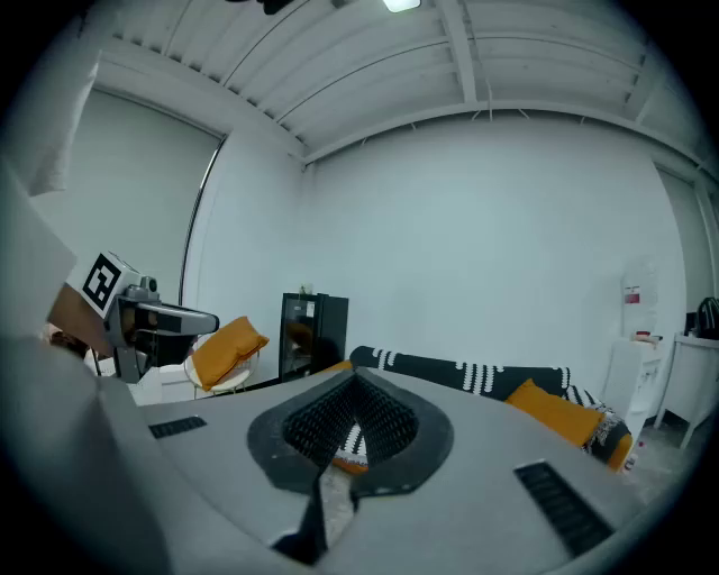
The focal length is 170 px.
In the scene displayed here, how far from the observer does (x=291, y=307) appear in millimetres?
1237

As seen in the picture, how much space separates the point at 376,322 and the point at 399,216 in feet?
2.935

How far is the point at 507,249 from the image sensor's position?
911 mm

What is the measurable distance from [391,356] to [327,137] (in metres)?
2.474

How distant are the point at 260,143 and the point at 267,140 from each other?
12.5 centimetres

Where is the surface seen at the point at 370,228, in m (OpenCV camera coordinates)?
(0.103, -0.494, 1.466)

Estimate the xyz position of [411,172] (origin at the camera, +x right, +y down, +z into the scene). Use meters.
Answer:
(0.471, -0.992, 1.317)

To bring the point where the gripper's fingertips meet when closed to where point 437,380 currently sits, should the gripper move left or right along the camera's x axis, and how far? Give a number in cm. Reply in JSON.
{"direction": "right", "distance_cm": 52.2}

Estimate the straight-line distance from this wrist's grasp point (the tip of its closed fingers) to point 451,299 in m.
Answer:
1.163

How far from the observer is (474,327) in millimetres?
975

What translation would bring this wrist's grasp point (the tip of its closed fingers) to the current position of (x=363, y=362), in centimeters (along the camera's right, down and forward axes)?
(4.4, 54.9, 114.1)

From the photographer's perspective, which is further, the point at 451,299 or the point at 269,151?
the point at 269,151

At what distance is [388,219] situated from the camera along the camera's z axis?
4.553ft

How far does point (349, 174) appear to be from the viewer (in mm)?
1676

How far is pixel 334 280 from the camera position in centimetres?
159.4

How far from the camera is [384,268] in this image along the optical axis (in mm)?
1353

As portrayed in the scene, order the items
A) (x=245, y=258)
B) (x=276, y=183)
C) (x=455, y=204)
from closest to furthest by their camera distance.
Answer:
(x=455, y=204)
(x=245, y=258)
(x=276, y=183)

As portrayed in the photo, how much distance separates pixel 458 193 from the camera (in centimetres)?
110.2

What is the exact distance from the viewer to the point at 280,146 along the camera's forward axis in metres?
1.656

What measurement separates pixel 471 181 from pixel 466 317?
1024mm

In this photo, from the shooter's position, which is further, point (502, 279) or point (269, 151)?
point (269, 151)

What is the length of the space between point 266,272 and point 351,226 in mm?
970

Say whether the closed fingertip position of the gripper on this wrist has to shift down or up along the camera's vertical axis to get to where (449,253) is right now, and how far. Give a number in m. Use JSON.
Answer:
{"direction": "up", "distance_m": 0.273}

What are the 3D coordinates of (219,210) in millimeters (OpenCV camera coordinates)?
(-1248, -663, 1212)

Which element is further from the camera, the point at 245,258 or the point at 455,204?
the point at 245,258

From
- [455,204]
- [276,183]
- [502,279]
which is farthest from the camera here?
[276,183]

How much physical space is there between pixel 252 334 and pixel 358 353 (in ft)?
2.645
